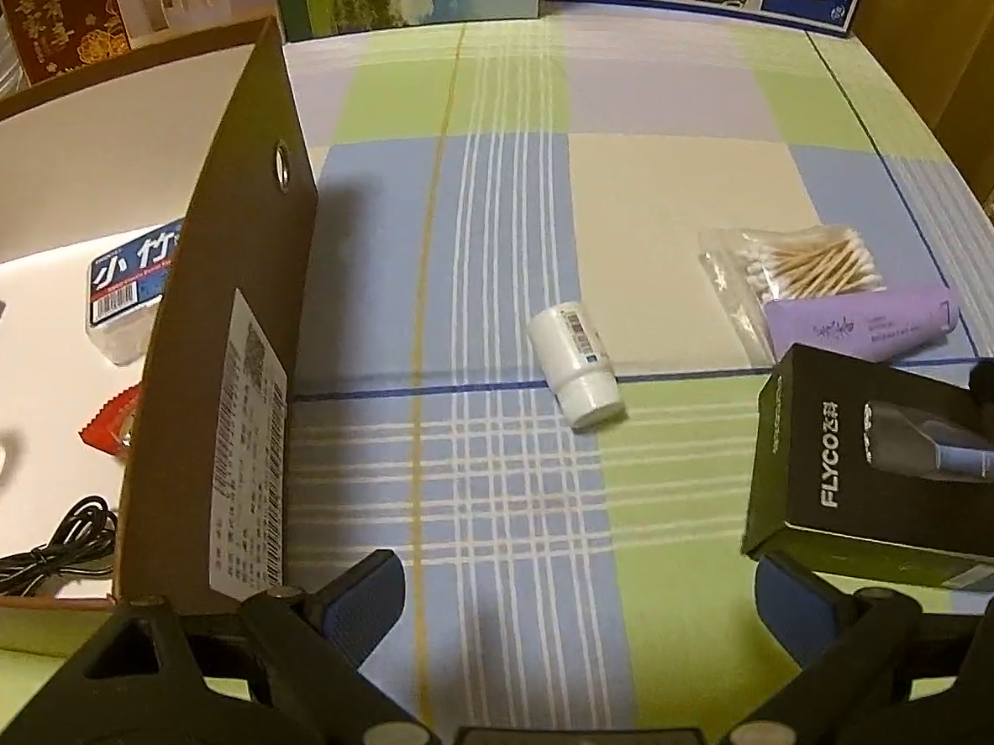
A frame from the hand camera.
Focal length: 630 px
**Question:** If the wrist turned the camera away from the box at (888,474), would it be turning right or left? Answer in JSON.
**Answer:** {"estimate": "left"}

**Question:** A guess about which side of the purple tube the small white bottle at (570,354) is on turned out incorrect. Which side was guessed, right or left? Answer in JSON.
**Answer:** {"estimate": "right"}

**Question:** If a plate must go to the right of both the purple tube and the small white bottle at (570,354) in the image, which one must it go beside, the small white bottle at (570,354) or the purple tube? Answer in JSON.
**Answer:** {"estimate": "the purple tube"}

